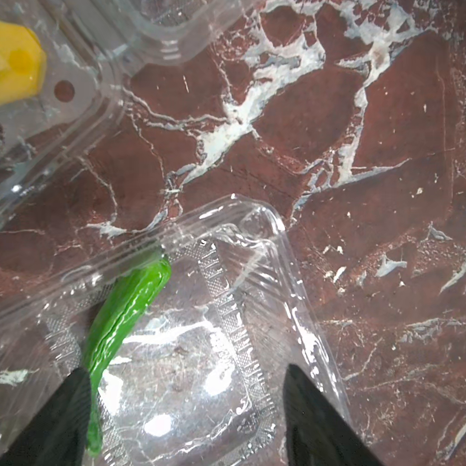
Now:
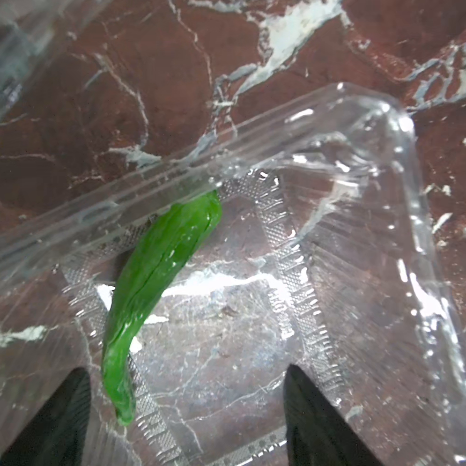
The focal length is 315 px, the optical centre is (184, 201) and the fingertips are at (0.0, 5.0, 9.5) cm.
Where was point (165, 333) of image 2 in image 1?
[128, 372]
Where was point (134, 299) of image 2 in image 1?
[104, 342]
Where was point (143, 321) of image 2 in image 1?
[109, 362]
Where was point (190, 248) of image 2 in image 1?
[147, 300]
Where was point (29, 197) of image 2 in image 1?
[23, 263]
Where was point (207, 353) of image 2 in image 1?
[163, 389]
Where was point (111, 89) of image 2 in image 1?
[90, 181]
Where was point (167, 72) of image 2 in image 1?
[131, 169]
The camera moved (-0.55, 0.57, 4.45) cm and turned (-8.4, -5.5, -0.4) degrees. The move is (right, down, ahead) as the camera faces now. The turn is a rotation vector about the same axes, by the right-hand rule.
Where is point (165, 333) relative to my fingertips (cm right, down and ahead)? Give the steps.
In image 1: (128, 372)
Lens distortion: small, but non-square pixels can throw off triangulation
Depth by eye ≈ 14.1 cm
Right of the camera ≈ -0.9 cm
Down from the camera ≈ 5.6 cm
Offset = (right, down, depth) - fingertips = (-0.9, 5.6, 14.1) - (0.0, 5.0, 9.5) = (-0.9, 0.6, 4.6) cm
Between the fingers? no
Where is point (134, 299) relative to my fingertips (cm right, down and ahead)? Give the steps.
In image 1: (104, 342)
Lens distortion: small, but non-square pixels can throw off triangulation
Depth by eye ≈ 11.9 cm
Right of the camera ≈ -1.9 cm
Down from the camera ≈ 3.5 cm
Offset = (right, down, depth) - fingertips = (-1.9, 3.5, 11.9) - (0.0, 5.0, 9.5) = (-1.9, -1.5, 2.4) cm
Between the fingers? no
